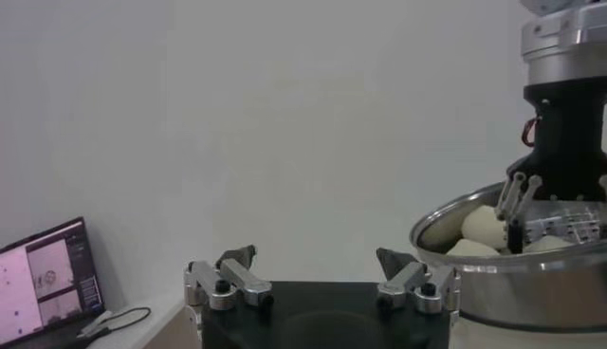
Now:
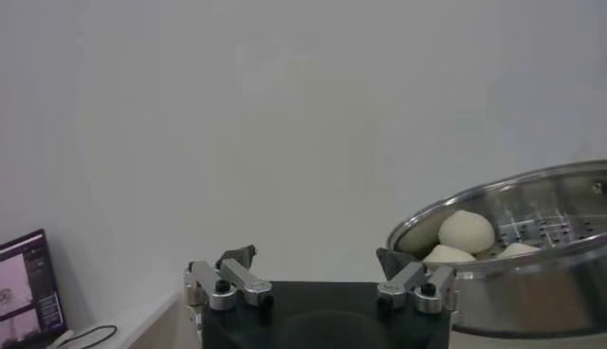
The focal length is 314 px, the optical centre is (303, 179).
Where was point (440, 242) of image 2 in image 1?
[463, 236]
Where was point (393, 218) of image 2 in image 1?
[415, 212]
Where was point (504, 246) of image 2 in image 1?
[528, 242]
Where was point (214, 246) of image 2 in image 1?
[240, 235]
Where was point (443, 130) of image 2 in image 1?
[468, 124]
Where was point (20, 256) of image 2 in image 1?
[62, 241]
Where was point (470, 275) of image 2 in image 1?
[494, 269]
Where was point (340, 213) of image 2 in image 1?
[362, 206]
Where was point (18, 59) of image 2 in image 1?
[59, 57]
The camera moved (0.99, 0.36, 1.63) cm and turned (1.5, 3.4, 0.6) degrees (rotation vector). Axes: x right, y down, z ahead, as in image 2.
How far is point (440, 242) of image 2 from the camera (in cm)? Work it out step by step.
In image 1: (463, 236)
Lens distortion: small
Without the rotation = (463, 236) rotated by (-1.5, -3.4, -0.6) degrees = (442, 241)
Shift in x = 442 - 440 = 2 px, too small to triangulate
Depth ≈ 50.7 cm
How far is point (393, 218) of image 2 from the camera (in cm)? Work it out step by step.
In image 1: (415, 212)
Lens distortion: small
Without the rotation = (415, 212) rotated by (-1.5, -3.4, -0.6) degrees = (395, 219)
Shift in x = 395 - 393 = 2 px, too small to triangulate
Depth ≈ 71.6 cm
